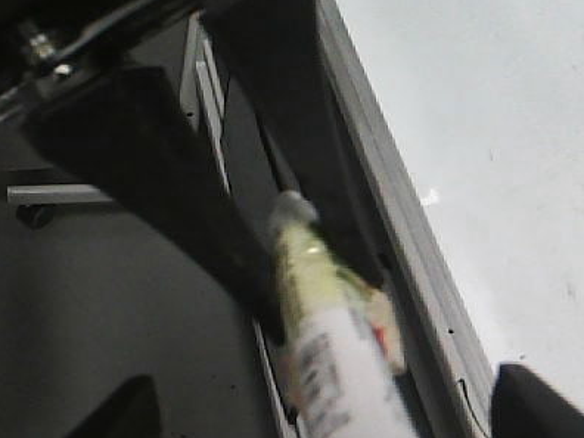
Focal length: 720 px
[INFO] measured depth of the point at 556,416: 93 millimetres
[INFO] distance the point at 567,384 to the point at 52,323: 1182 millimetres
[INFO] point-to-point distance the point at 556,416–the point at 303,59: 80 millimetres
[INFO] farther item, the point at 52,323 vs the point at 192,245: The point at 52,323
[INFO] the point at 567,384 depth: 311 millimetres
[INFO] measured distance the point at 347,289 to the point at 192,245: 35 millimetres
